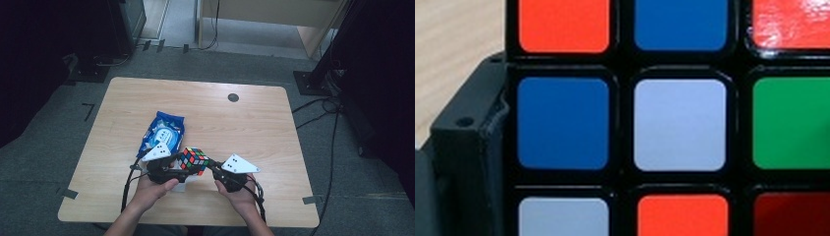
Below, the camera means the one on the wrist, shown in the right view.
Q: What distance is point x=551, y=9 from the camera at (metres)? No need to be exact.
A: roughly 0.08 m
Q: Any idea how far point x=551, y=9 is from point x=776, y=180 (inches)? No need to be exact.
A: roughly 2 in
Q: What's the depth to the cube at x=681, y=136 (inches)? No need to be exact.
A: roughly 3 in
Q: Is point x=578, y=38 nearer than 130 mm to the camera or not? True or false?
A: true
